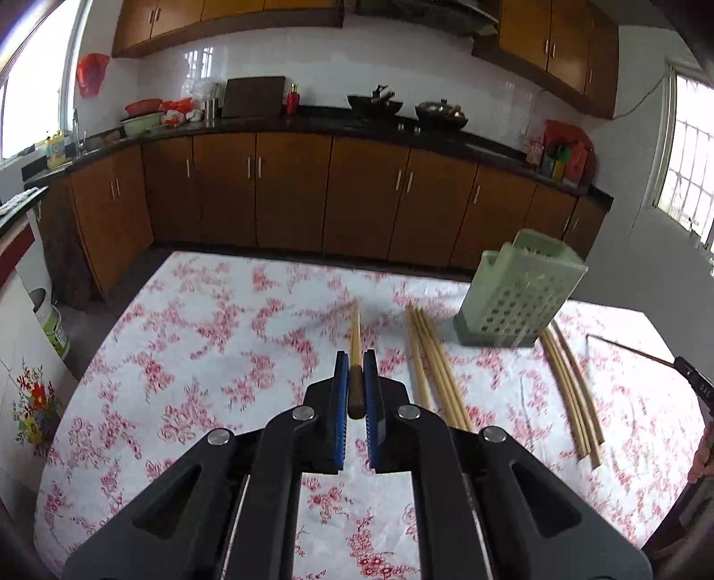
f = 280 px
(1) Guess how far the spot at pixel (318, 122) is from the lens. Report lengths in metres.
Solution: 1.25 m.
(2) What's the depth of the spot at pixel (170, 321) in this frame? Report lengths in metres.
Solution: 0.27 m.
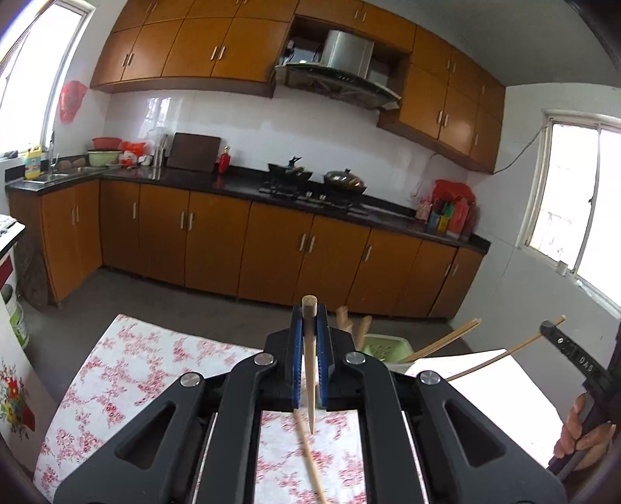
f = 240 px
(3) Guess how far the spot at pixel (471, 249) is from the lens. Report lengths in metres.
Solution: 1.62 m.
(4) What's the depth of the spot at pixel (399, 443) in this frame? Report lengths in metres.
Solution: 0.04 m.
